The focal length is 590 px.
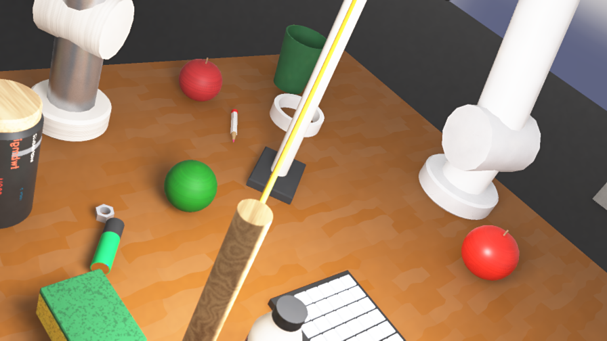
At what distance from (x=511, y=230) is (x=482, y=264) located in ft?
0.68

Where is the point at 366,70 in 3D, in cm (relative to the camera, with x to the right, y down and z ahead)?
(14.1, -22.2, 130.1)

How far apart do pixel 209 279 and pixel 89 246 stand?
326 millimetres

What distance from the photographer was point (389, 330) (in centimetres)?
70.0

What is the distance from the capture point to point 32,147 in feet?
1.91

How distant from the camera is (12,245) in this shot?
2.031 ft

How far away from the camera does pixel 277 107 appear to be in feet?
3.24

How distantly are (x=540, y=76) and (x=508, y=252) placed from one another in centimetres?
27.4

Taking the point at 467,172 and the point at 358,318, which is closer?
the point at 358,318

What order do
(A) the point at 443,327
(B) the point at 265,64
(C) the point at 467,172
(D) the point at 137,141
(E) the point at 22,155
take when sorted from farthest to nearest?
(B) the point at 265,64 > (C) the point at 467,172 > (D) the point at 137,141 > (A) the point at 443,327 > (E) the point at 22,155

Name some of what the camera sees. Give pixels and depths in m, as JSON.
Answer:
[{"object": "pencil", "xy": [234, 124], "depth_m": 0.929}, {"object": "cup", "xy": [297, 58], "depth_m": 1.039}, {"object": "nut", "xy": [103, 210], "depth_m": 0.697}, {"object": "ball", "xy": [190, 185], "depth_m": 0.710}]

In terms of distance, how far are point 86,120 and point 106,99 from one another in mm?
62

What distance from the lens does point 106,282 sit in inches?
22.83

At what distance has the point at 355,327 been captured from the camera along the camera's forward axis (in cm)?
68.4

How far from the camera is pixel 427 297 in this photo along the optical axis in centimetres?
79.6

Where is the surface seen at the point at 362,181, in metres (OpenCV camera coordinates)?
(0.097, 0.018, 0.955)

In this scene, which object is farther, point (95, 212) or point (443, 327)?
point (443, 327)

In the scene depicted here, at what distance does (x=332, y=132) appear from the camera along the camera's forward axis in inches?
40.97
